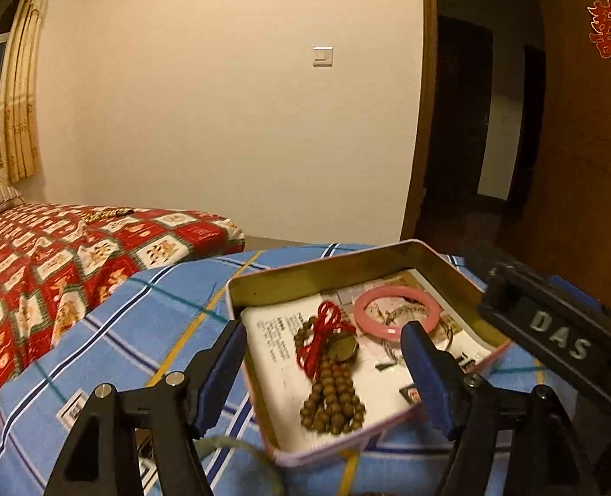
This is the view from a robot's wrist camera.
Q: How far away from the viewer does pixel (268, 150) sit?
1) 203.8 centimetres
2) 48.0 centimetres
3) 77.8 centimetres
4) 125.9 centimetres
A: 4
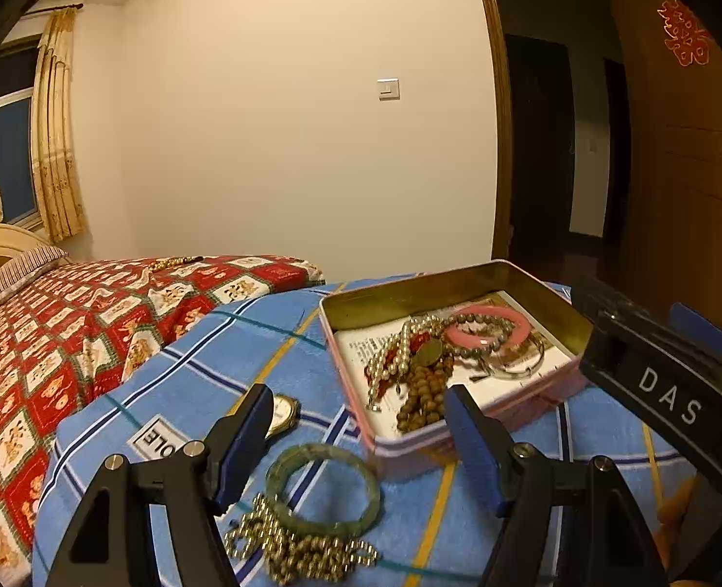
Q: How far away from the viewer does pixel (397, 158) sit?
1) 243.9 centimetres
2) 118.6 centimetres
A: 2
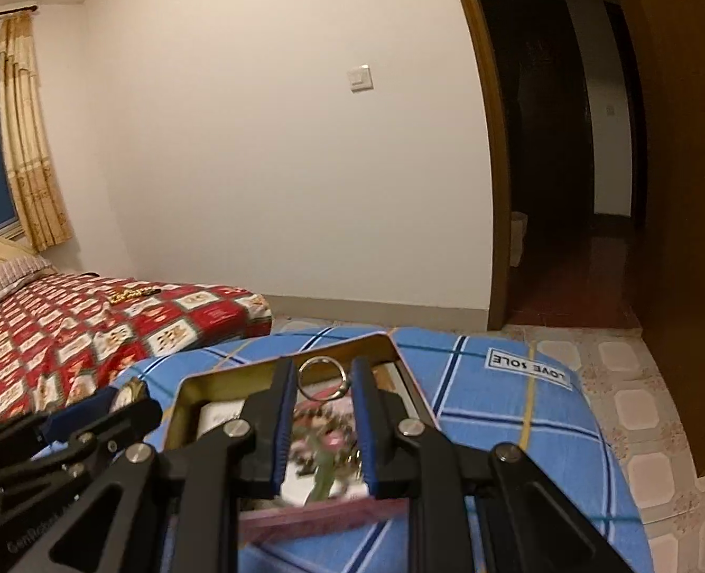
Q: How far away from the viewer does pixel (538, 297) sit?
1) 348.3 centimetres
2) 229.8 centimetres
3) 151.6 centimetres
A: 3
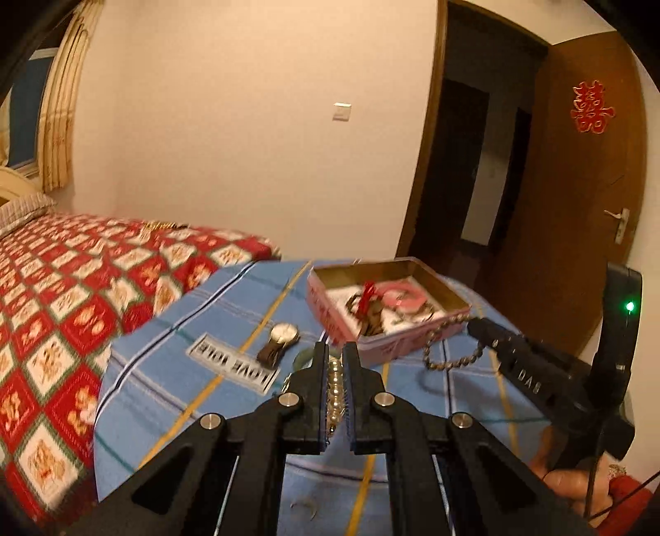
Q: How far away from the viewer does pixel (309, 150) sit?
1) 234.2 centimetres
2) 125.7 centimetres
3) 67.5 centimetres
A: 2
